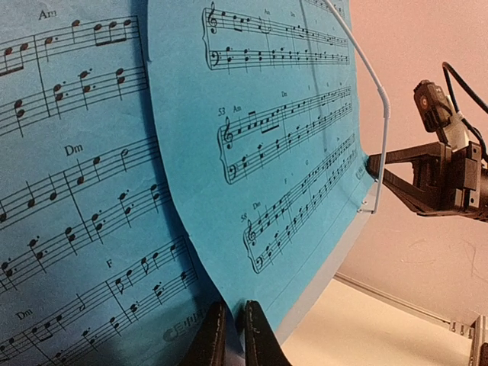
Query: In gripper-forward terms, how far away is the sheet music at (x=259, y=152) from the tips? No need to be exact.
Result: Roughly 4 cm
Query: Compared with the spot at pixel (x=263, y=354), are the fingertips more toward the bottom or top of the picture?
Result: Top
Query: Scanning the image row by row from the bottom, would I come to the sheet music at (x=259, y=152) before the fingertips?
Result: No
